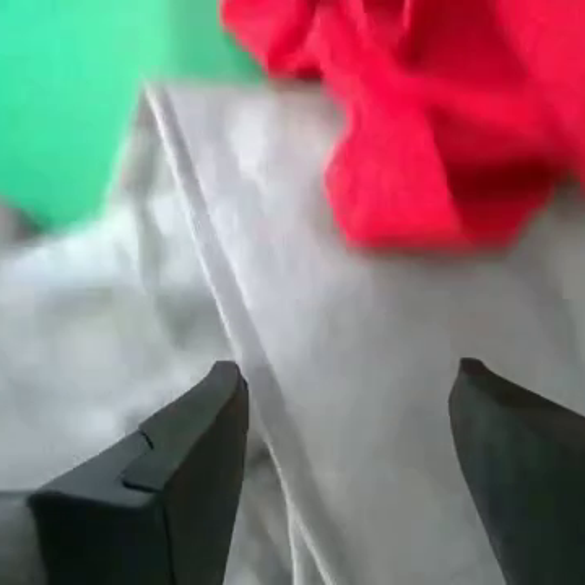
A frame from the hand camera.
How far is it from the fingertips to the flat grey cloth towel seen at <311, 405>? Round it. Close to 2 cm.
